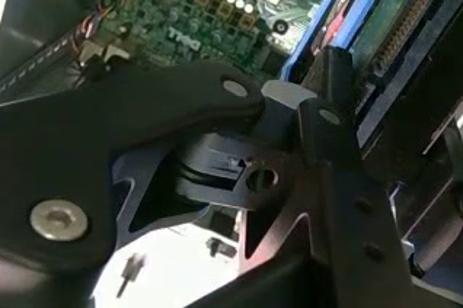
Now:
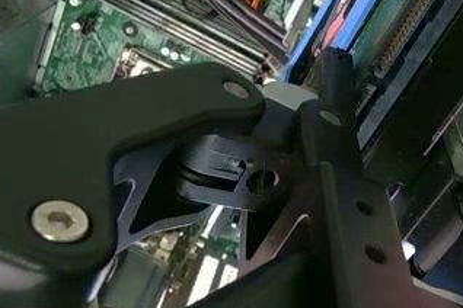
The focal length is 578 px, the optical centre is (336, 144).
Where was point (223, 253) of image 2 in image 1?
hidden
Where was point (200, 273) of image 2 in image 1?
hidden
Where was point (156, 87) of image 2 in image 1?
on the gripper
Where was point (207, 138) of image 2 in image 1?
on the gripper
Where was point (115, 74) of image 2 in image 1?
out of view
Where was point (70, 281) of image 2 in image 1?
on the gripper
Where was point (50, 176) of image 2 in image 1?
on the gripper
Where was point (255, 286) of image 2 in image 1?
on the gripper
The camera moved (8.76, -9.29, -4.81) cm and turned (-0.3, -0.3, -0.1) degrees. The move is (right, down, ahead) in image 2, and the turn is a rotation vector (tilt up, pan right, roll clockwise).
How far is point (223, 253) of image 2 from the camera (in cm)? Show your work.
In image 1: hidden, so can't triangulate
Estimated depth ≈ 53.4 cm
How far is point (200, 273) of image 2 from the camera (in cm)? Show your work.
In image 1: hidden, so can't triangulate
Estimated depth ≈ 50.4 cm
